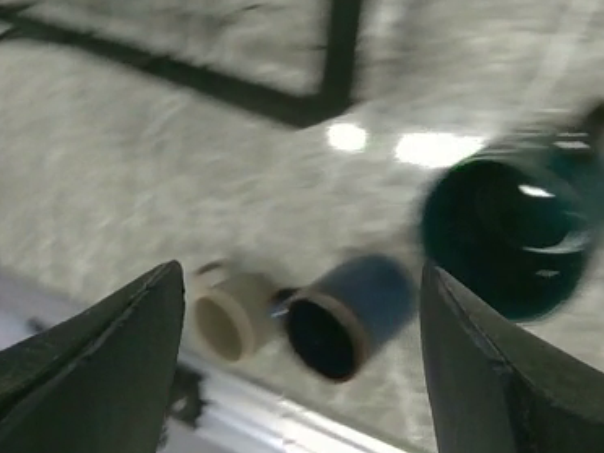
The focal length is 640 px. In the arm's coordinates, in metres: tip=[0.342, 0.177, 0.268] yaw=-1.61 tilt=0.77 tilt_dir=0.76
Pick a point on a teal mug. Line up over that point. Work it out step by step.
Teal mug: at (515, 220)
Spot straight below the gripper: (586, 93)
Gap right in the picture ~ -0.024 m
Gap up in the picture ~ -0.073 m
Picture right, in the arm's axes = (cos(yaw), sin(yaw)) = (cos(-1.61), sin(-1.61)) = (-0.039, -0.999)
Picture up, in the arm's axes = (-sin(yaw), cos(yaw)) = (0.999, -0.039)
Move = gap right * picture right + gap up * picture up = -0.024 * (-0.039, -0.999) + (-0.073) * (0.999, -0.039) = (-0.072, 0.027) m
Goal = tip + move = (0.342, 0.177) + (-0.072, 0.027) = (0.270, 0.204) m
Length of the move = sqrt((-0.072)**2 + 0.027**2) = 0.077 m
Lined up before moving (within 0.02 m)? 0.077 >= 0.02, so no
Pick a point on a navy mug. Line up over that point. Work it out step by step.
Navy mug: at (361, 286)
Spot straight below the gripper: (586, 93)
Gap right in the picture ~ -0.110 m
Gap up in the picture ~ -0.130 m
Picture right, in the arm's axes = (cos(yaw), sin(yaw)) = (cos(-1.61), sin(-1.61)) = (-0.039, -0.999)
Picture up, in the arm's axes = (-sin(yaw), cos(yaw)) = (0.999, -0.039)
Move = gap right * picture right + gap up * picture up = -0.110 * (-0.039, -0.999) + (-0.130) * (0.999, -0.039) = (-0.126, 0.115) m
Goal = tip + move = (0.342, 0.177) + (-0.126, 0.115) = (0.216, 0.292) m
Length of the move = sqrt((-0.126)**2 + 0.115**2) = 0.171 m
Lined up before moving (within 0.02 m)? 0.171 >= 0.02, so no
